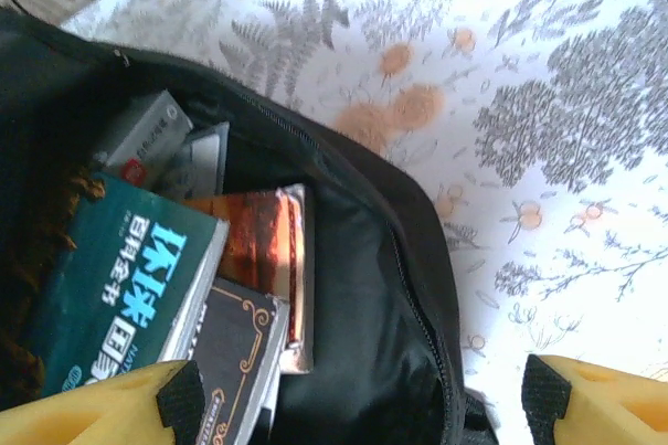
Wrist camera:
**Would a line sliding down from the top of the photo reach the black book at (237,363) before the teal book at (116,281)?**
No.

**For a vector drawn from the teal book at (116,281) to the orange-red book at (260,242) in image coordinates, does its horizontal component point right or left?**
Right.

**Would cropping away the right half of this picture keep the teal book at (116,281) in view?**
Yes.

**If someone wants to set a spoon beside the black book at (237,363) on the same side as the gripper, which side, left or right, in the camera's view should they use?**
Right.

